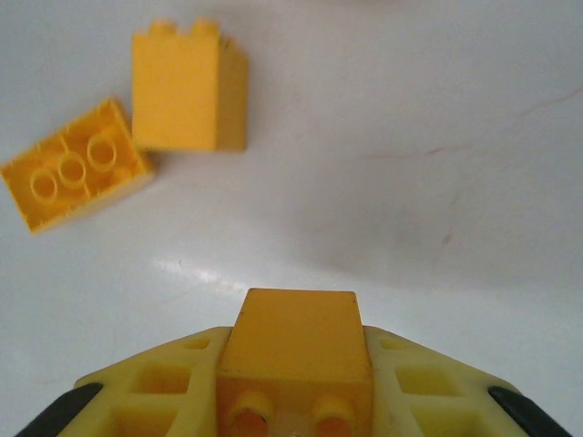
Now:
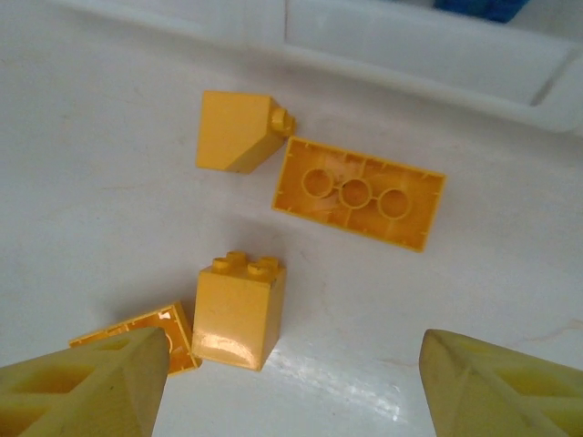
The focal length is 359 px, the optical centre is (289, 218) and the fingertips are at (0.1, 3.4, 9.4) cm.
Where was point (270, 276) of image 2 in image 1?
[215, 28]
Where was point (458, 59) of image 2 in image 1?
out of view
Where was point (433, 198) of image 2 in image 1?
out of view
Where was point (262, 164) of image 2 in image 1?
out of view
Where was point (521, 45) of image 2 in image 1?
out of view
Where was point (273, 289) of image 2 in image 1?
[225, 53]
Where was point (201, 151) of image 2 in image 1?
out of view
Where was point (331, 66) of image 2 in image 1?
out of view
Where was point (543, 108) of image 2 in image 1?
out of view
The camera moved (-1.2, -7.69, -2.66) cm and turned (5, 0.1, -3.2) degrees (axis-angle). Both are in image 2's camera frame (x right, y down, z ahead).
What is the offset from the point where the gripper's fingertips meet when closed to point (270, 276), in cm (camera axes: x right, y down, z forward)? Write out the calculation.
Same point in image 1: (215, 28)
Lens distortion: small
With the camera's turn undone = (215, 28) rotated by (-5, -0.1, 3.2) degrees = (227, 63)
Parallax in y = 63 - 276 = -213 px
Pixels from centre = 63 - 218 = -155 px
Depth = (focal length * move down - pixels from centre * move ahead) / parallax = (359 * (-7.69) - (-155) * (-2.66)) / (-213) = (-2760.71 - 412.3) / (-213) = -3173.01 / (-213) = 14.9 cm
Right of the camera = (x - centre x) * depth / focal length = (270 - 289) * 14.9 / 359 = -0.8 cm
Down from the camera = (y - centre y) * depth / focal length = (276 - 218) * 14.9 / 359 = 2.4 cm
From the fingertips = (right, down, depth) - fingertips = (-0.8, 2.4, 14.9) - (0.1, 3.4, 9.4) = (-0.9, -1.0, 5.5) cm
Would closing now pinch that exact spot? no
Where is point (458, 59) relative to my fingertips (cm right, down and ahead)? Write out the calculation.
Same point in image 1: out of view, so can't triangulate
Depth by eye ≈ 11.7 cm
Right of the camera = (x - centre x) * depth / focal length = (458 - 289) * 11.7 / 359 = 5.5 cm
Down from the camera = (y - centre y) * depth / focal length = (59 - 218) * 11.7 / 359 = -5.2 cm
From the fingertips = (right, down, depth) - fingertips = (5.5, -5.2, 11.7) - (0.1, 3.4, 9.4) = (5.4, -8.6, 2.3) cm
Would closing now pinch that exact spot? no
